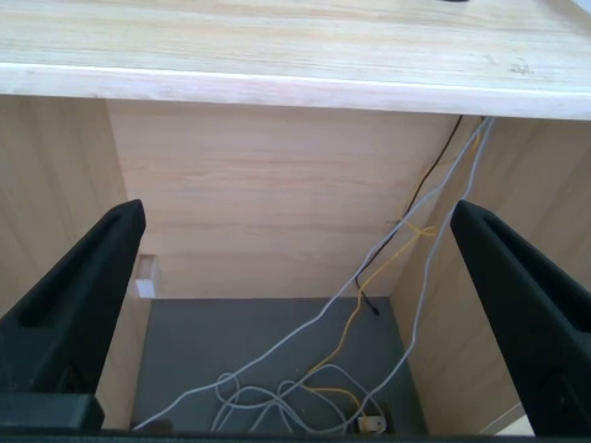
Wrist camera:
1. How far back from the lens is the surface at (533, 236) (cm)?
73.6 cm from the camera.
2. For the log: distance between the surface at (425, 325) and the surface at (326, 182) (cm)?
It's about 46.2 cm.
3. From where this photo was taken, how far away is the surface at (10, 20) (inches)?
Somewhere near 9.7 in.
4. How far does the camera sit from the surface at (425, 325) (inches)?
Maybe 42.6 in.
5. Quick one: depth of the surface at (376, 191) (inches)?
Its depth is about 38.9 in.
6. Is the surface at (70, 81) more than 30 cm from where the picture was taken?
no
